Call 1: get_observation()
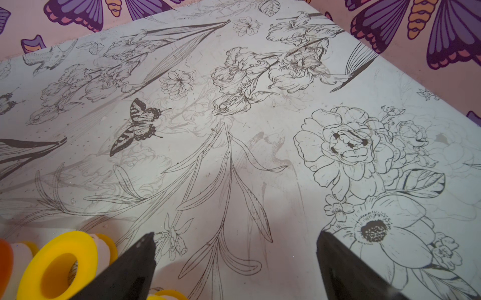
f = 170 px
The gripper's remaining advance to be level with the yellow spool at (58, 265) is 2.1 cm.
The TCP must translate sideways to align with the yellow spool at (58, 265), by 14.9 cm to the left.
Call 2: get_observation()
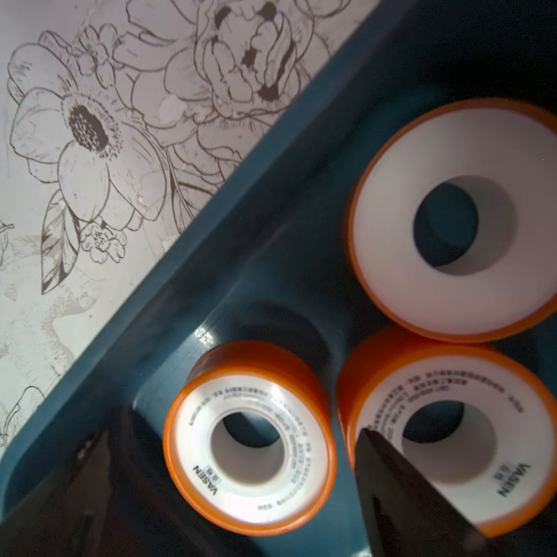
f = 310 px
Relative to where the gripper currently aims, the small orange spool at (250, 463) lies 0.7 cm to the right and 4.0 cm down.
